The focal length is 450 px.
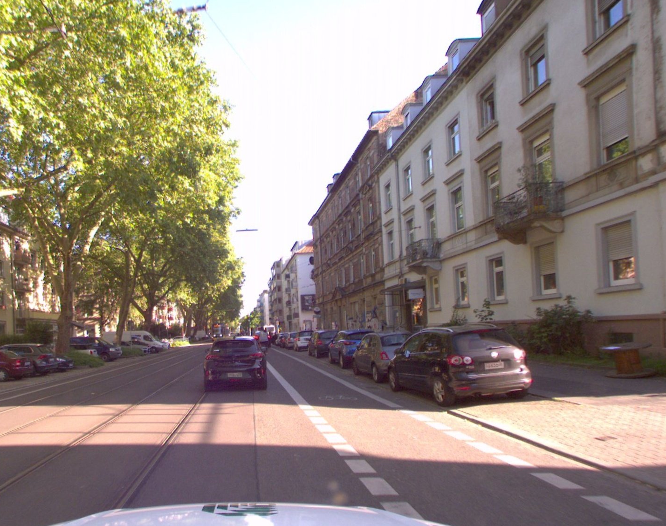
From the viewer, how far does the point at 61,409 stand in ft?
29.1

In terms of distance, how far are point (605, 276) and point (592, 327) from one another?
1.52m

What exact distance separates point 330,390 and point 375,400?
6.38ft

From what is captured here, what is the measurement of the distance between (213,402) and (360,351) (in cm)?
699

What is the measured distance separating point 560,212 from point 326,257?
38222 mm

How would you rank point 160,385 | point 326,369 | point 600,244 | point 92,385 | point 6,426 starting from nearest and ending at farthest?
point 6,426 → point 160,385 → point 92,385 → point 600,244 → point 326,369

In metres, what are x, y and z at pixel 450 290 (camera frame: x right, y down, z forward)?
(5.49, 1.45, 24.18)

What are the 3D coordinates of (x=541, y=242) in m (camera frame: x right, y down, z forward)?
(6.82, -0.53, 17.70)

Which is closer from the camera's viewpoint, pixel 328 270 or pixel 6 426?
pixel 6 426

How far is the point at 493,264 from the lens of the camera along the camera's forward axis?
2081 centimetres

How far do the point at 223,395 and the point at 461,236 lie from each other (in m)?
15.7

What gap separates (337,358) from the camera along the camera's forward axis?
19857 mm

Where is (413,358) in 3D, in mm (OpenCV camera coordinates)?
(1760, 2237, 10953)

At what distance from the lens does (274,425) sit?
7217mm

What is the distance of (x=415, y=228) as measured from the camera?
93.2ft

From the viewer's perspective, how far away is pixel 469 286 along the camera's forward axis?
22.4m

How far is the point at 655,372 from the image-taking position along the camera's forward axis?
11491 millimetres

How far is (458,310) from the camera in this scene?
2303 cm

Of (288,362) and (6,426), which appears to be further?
(288,362)

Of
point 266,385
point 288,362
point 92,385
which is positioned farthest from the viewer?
point 288,362

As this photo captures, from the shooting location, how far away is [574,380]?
11391 mm

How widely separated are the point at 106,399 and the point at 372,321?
27.4 m

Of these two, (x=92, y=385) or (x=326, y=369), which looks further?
(x=326, y=369)
